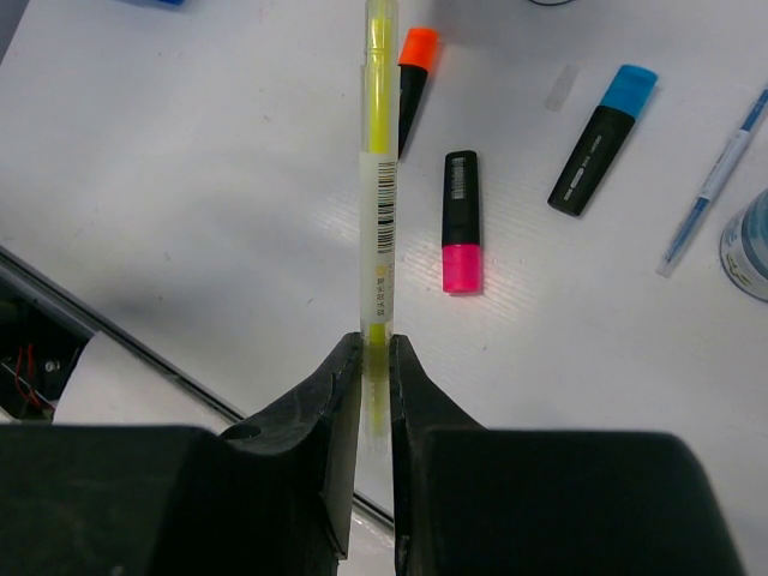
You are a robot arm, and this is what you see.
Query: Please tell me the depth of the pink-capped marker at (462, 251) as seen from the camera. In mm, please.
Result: 330 mm
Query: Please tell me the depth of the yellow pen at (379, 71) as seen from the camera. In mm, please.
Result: 113 mm
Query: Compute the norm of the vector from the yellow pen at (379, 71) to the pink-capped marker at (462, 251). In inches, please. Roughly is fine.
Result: 9 in
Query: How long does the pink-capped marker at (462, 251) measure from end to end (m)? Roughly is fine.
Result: 0.11 m
